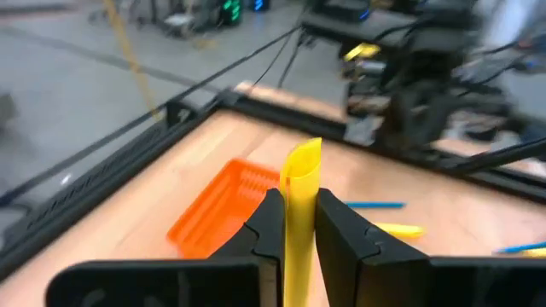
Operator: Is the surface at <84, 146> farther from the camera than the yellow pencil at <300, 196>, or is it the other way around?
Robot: the surface at <84, 146>
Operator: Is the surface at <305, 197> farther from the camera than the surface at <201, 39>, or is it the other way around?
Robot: the surface at <201, 39>
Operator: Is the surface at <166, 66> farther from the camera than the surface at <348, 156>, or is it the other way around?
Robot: the surface at <166, 66>
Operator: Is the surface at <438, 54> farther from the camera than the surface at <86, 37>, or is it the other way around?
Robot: the surface at <86, 37>
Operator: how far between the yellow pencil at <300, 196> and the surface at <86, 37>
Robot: 432.5 cm
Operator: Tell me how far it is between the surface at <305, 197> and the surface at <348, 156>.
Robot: 44.7 cm
